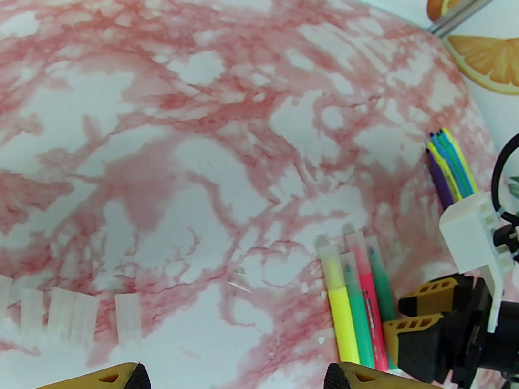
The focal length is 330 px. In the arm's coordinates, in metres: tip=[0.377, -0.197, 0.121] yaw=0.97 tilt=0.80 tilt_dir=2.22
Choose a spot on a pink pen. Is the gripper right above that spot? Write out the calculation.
Pink pen: pixel (369, 303)
Spot straight below the gripper: (163, 338)
Offset right in the image ≈ 0.164 m
Offset up in the image ≈ 0.019 m
Image right, in the arm's axes = (cos(yaw), sin(yaw)) = (cos(0.97), sin(0.97)) = (0.565, 0.825)
Image up, in the arm's axes = (-sin(yaw), cos(yaw)) = (-0.825, 0.565)
Move = offset right × image right + offset up × image up = 0.164 × (0.565, 0.825) + 0.019 × (-0.825, 0.565) = (0.077, 0.146) m
Target = tip + move = (0.377, -0.197) + (0.077, 0.146) = (0.454, -0.051) m
Distance to move = √(0.077² + 0.146²) = 0.165 m
Lined up (within 0.02 m)? 0.165 ≥ 0.02, so no
